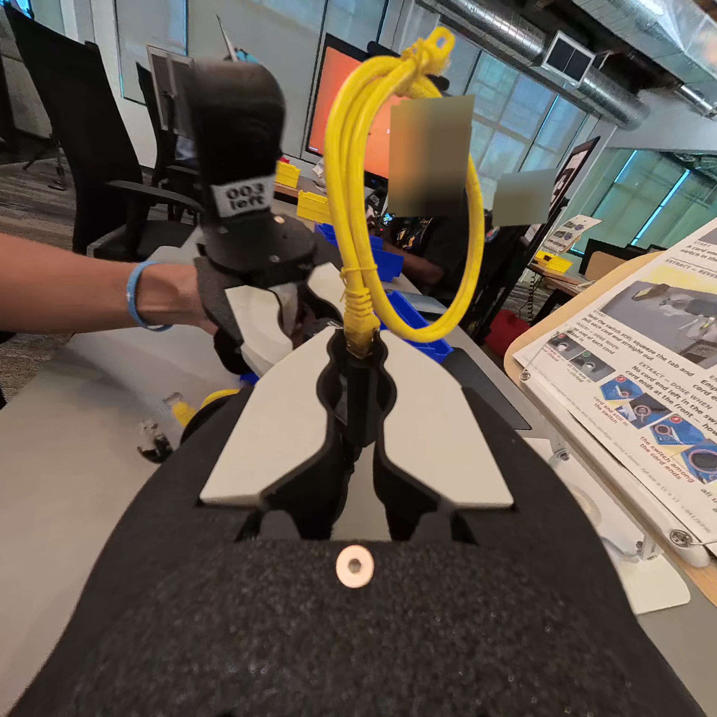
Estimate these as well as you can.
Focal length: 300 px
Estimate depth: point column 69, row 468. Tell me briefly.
About 0.8 feet from the camera.
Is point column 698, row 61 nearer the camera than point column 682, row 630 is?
no
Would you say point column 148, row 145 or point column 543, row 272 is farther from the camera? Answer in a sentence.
Point column 148, row 145, it's more distant.
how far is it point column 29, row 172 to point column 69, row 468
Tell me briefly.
About 13.8 feet apart.
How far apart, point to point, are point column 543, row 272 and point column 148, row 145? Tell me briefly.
Close to 16.2 feet.
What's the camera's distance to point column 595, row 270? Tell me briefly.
Depth: 7.8 feet.
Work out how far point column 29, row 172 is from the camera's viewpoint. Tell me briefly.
Looks like 9.2 feet.
